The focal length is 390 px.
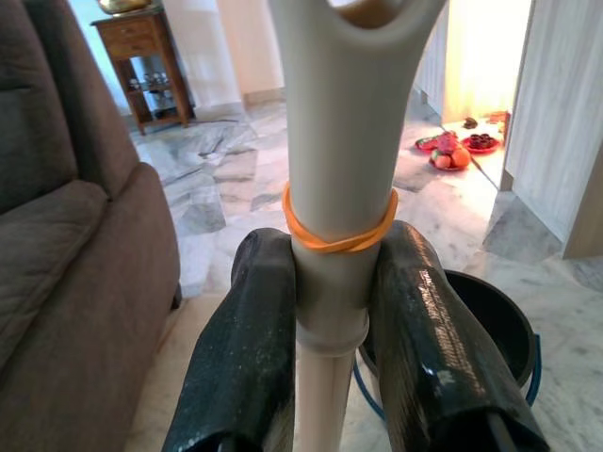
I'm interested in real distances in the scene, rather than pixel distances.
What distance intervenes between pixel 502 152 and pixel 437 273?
1.76m

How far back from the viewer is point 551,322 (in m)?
0.93

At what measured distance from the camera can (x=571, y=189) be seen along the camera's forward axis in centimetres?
102.1

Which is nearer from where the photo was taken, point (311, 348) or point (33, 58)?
point (311, 348)

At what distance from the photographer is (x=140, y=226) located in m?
0.89

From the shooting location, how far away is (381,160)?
6.6 centimetres

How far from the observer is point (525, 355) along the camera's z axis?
62.2 cm

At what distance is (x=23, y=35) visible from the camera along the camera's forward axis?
30.50 inches

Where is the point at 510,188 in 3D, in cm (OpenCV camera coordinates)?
(75.2, -13.2, 139.5)

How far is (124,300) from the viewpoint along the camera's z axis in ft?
2.65

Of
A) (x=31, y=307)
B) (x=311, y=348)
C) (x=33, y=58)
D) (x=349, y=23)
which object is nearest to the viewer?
(x=349, y=23)

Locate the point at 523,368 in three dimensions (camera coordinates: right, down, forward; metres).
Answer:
(0.347, 0.227, 0.605)

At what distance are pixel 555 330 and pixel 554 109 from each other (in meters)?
0.59

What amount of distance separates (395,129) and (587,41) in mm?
1134

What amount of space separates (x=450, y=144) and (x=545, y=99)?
1.561ft

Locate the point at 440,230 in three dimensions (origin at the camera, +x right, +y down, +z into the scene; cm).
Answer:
(45.7, 1.7, 128.4)

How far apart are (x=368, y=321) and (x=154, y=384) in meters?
1.03

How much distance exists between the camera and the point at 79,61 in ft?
2.74

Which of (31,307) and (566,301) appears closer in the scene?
(31,307)

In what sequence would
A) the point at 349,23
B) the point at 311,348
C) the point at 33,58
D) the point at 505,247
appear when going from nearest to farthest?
1. the point at 349,23
2. the point at 311,348
3. the point at 33,58
4. the point at 505,247

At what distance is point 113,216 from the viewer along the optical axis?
833 millimetres

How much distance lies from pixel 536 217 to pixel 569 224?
21.5cm
